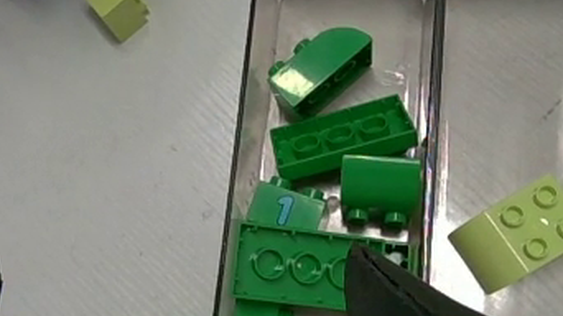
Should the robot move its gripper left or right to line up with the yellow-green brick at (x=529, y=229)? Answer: Right.
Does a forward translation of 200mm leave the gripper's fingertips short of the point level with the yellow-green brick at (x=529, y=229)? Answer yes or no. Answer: No.
